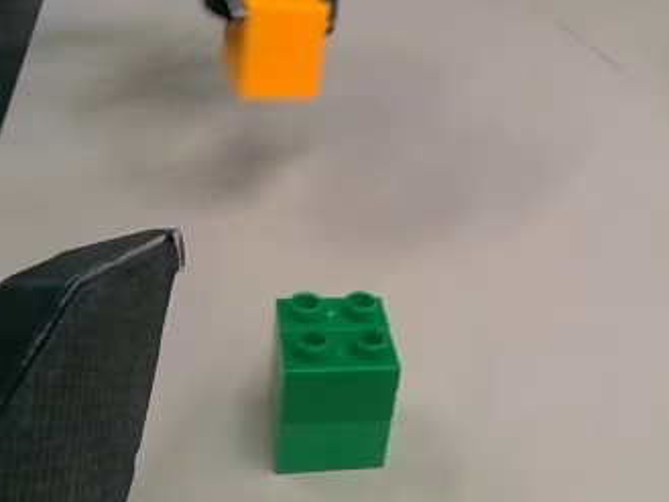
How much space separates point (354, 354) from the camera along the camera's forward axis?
0.207 meters

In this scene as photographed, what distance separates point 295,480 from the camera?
0.717ft

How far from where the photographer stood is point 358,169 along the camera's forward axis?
363mm

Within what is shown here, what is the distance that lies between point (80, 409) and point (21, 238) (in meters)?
0.237

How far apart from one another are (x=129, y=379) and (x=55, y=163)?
0.275 m

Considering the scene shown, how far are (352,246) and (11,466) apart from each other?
25.1 centimetres

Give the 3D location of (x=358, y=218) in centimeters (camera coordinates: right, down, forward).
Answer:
(1.0, -1.3, 32.9)

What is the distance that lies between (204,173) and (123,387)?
0.268 metres

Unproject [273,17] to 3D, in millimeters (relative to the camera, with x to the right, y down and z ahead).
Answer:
(-21, -82, 279)

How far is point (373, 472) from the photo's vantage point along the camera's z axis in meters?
0.222

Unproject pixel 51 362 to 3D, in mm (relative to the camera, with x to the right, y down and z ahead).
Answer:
(-23, 9, 70)

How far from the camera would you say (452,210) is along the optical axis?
34.2cm

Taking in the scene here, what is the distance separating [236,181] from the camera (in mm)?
343

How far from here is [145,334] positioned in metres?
0.093

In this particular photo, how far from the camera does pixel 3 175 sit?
1.079 ft

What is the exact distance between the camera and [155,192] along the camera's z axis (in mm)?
330

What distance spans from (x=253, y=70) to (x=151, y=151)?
0.288 feet
